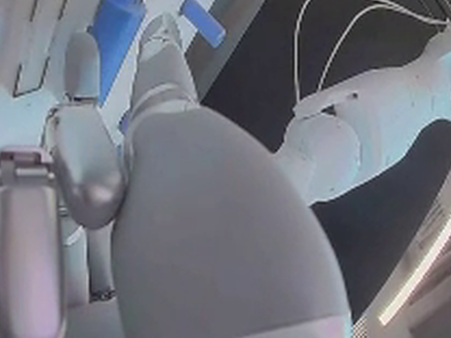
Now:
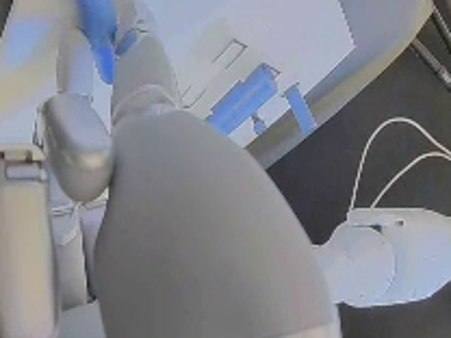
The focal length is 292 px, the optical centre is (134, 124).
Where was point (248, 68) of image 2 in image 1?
[90, 14]
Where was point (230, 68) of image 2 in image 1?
[64, 26]
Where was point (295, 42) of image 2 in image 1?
out of view
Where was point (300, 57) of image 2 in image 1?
out of view
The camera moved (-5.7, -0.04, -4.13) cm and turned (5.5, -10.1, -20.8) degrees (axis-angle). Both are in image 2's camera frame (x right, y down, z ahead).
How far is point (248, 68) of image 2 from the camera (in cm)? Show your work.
Same point in image 1: (90, 14)
Lens distortion: too large to triangulate
Estimated depth ≈ 17.9 cm
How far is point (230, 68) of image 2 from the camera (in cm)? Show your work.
Same point in image 1: (64, 26)
Lens distortion: too large to triangulate
Estimated depth ≈ 17.7 cm
